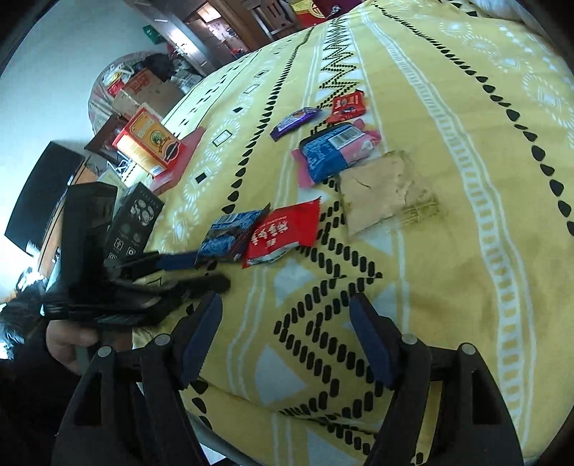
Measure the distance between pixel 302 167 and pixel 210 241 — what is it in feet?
0.38

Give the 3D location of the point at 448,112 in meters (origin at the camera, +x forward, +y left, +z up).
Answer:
(0.145, -0.159, 0.124)

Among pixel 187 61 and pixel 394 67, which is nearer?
pixel 394 67

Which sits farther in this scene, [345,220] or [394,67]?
[394,67]

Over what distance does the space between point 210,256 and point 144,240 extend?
8.54 inches

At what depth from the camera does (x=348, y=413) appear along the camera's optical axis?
0.09 metres

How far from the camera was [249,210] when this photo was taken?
0.22 m

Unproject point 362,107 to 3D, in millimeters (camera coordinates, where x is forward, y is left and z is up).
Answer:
(203, -84, 146)

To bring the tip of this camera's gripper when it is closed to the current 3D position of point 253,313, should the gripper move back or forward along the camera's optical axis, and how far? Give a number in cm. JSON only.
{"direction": "forward", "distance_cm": 2.3}

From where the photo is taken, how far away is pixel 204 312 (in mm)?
90

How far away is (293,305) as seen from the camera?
0.460ft

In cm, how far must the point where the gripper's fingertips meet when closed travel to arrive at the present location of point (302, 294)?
1.5

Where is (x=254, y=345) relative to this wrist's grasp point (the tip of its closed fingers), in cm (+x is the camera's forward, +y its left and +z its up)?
(0.7, 2.3, -3.6)

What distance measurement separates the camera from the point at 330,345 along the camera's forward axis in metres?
0.11

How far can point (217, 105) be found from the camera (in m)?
0.50

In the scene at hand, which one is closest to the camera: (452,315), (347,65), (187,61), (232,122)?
(452,315)

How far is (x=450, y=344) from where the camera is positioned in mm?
79

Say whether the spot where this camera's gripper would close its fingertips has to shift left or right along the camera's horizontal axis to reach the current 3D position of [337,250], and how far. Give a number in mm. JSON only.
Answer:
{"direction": "right", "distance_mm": 33}

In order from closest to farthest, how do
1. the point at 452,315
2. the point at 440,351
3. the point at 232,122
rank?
the point at 440,351 < the point at 452,315 < the point at 232,122

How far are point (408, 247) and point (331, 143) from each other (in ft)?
0.36

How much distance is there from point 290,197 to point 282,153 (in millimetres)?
75

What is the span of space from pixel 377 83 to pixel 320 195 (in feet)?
0.66

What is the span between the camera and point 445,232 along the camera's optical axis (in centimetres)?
11.1

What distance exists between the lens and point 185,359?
0.06 m

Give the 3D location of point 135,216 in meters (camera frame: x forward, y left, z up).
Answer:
(0.311, 0.259, 0.038)

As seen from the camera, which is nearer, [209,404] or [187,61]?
[209,404]

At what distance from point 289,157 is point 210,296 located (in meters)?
0.18
